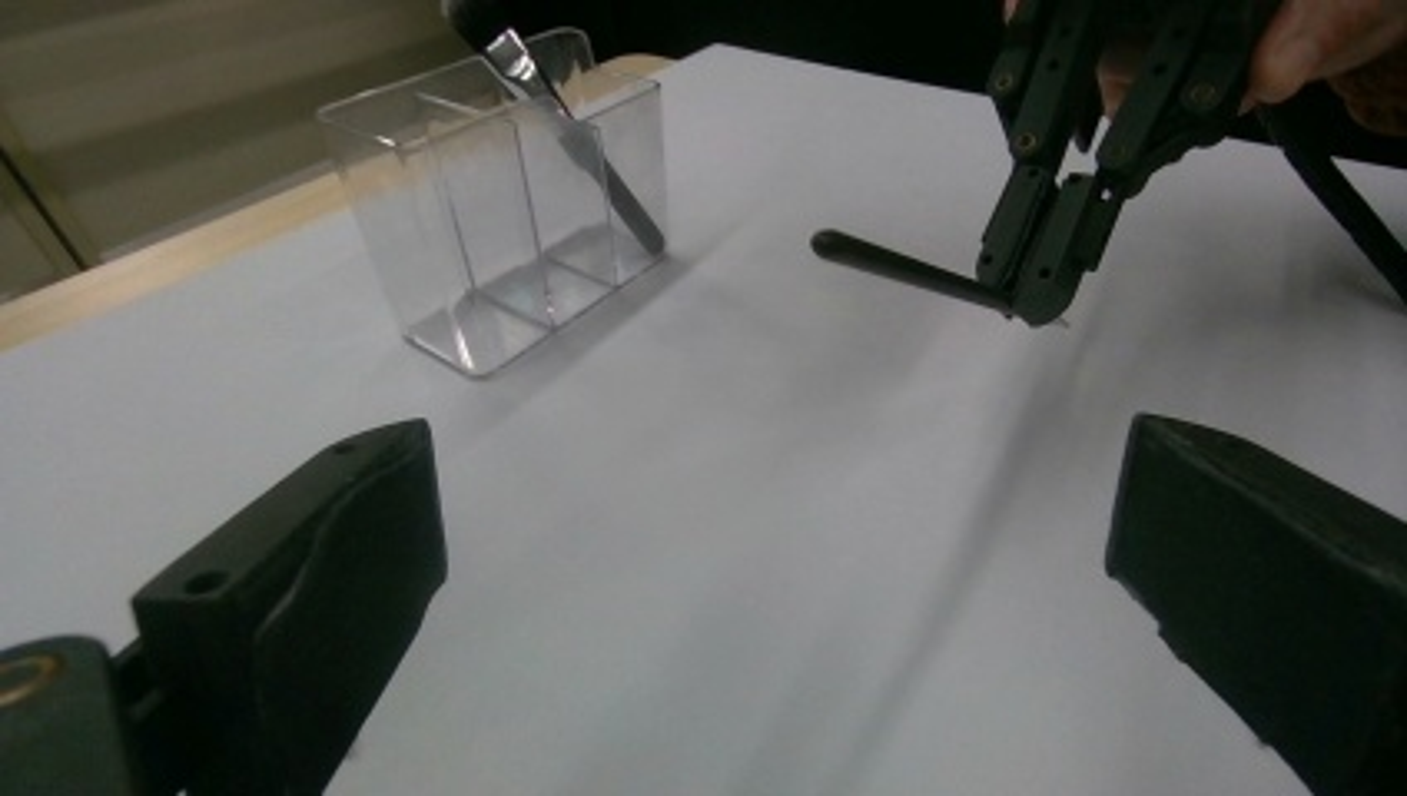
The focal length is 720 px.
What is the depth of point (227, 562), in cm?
6.0
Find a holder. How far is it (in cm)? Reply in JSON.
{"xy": [506, 187], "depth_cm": 26.7}
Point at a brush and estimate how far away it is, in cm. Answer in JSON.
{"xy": [506, 58], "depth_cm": 30.2}
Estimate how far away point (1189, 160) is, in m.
0.435
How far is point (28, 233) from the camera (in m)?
1.135
